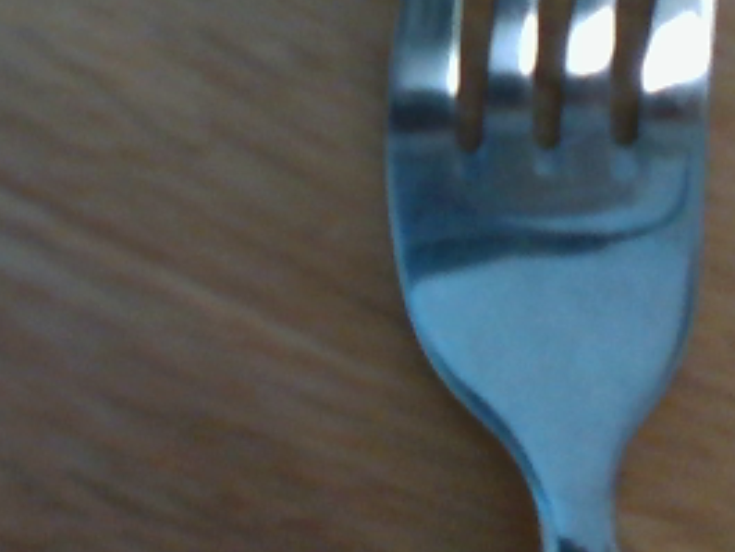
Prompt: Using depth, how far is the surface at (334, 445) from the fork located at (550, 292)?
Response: about 2.2cm

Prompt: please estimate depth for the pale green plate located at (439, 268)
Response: not in this picture

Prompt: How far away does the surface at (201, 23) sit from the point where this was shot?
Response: about 14.1cm

